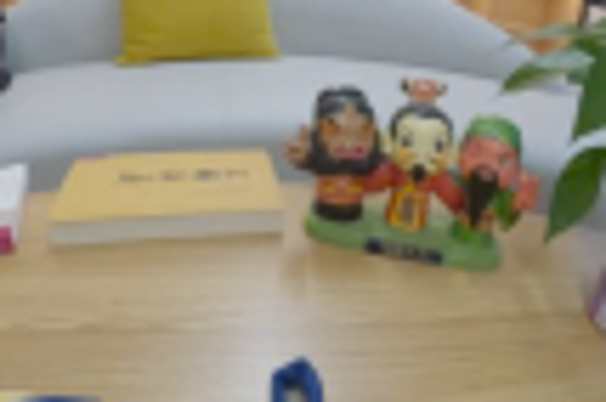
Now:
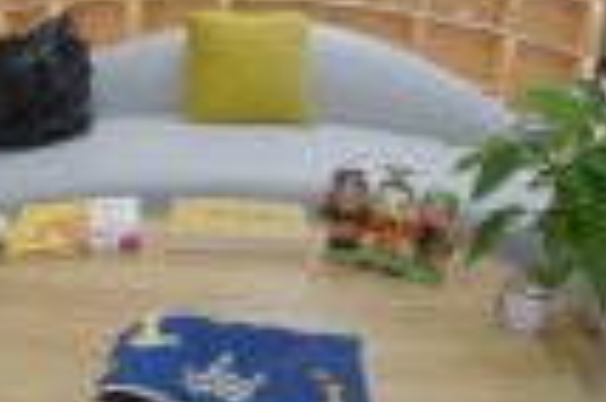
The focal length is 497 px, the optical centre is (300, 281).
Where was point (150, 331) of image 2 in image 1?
out of view
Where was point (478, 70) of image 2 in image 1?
[455, 0]
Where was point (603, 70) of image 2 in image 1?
out of view
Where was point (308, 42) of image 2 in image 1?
out of view
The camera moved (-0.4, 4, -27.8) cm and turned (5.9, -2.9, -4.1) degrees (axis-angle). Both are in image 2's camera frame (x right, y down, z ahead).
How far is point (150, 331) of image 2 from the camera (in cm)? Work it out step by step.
Same point in image 1: out of view, so can't triangulate
Depth by eye ≈ 48.6 cm
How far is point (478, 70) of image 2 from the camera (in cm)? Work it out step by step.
Same point in image 1: (455, 0)
Lens distortion: too large to triangulate
Depth by eye ≈ 287.1 cm
